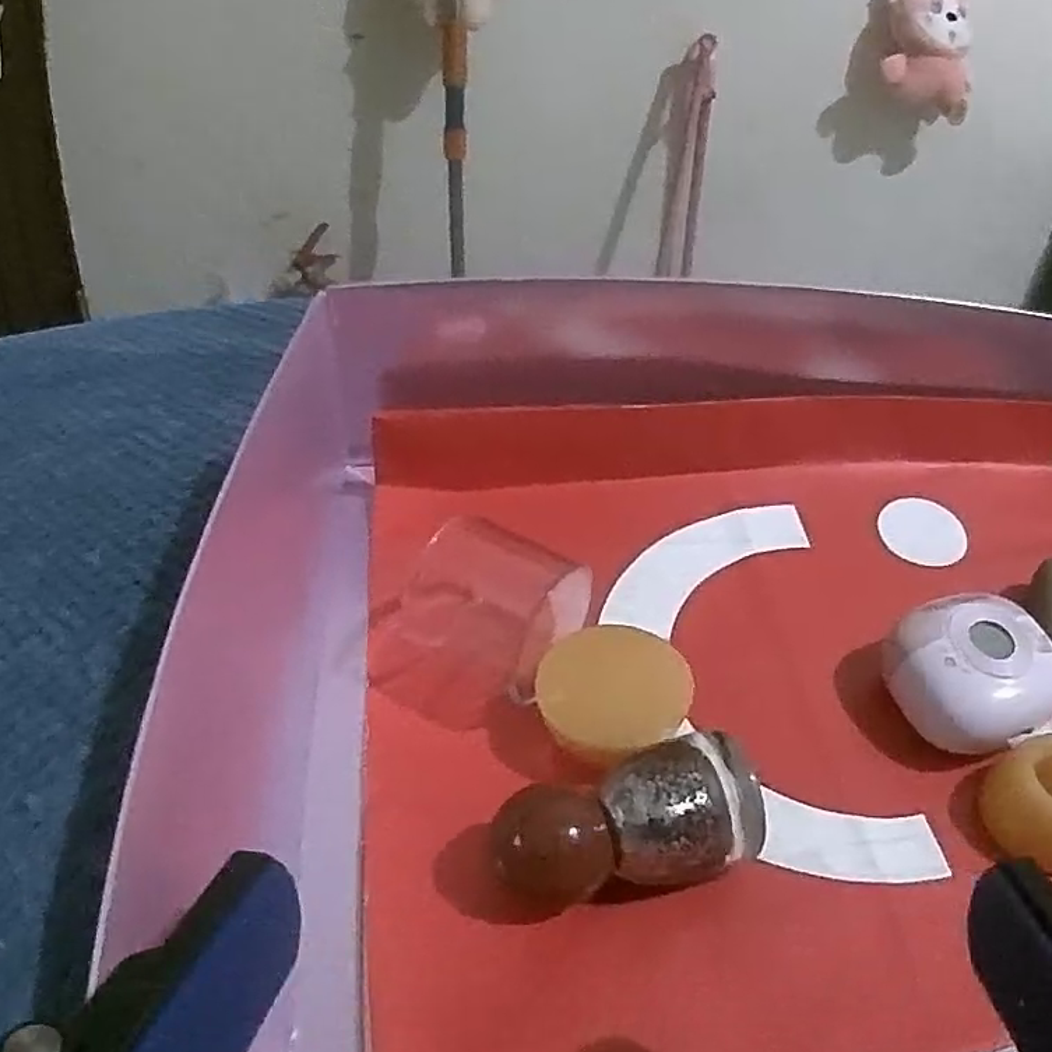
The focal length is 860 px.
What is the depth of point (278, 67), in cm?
104.9
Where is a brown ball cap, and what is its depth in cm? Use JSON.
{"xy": [551, 845], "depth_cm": 16.8}
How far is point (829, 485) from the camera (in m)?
0.290
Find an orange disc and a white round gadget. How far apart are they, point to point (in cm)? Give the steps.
Orange disc: pixel (612, 683), depth ≈ 20.5 cm
White round gadget: pixel (978, 671), depth ≈ 20.8 cm
Offset in the image plane ≈ 9.4 cm
Depth offset = 20.8 − 20.5 = 0.3 cm
Total distance = √(offset in the image plane² + depth offset²) = √(9.4² + 0.3²) = 9.4 cm
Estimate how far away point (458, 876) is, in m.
0.182
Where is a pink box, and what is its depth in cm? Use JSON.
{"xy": [214, 626], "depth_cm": 15.2}
